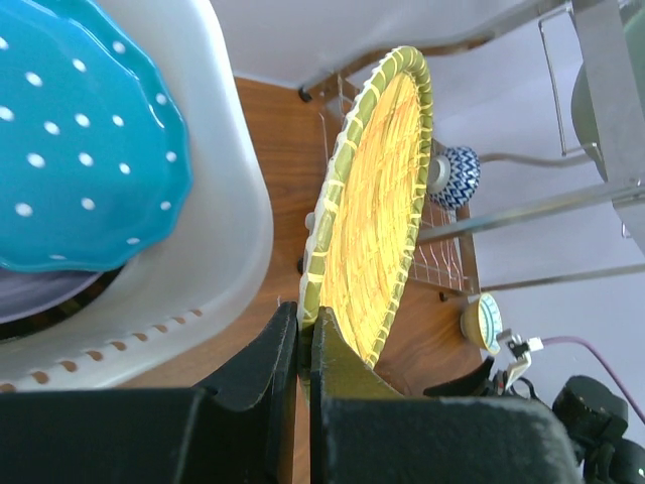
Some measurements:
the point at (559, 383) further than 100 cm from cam No.
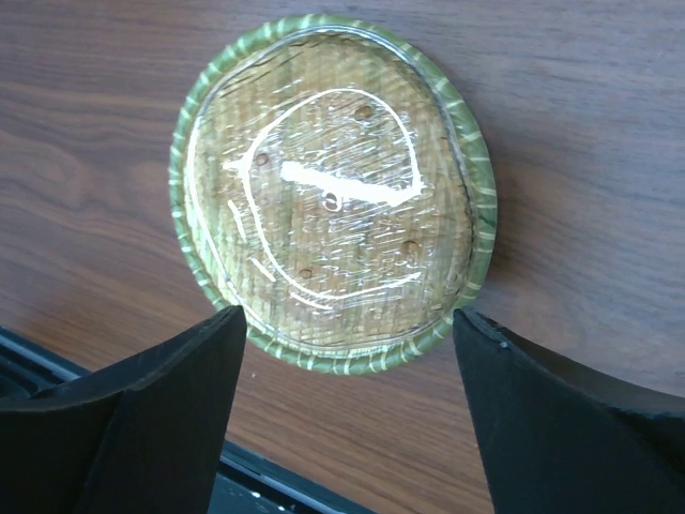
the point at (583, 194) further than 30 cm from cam No.
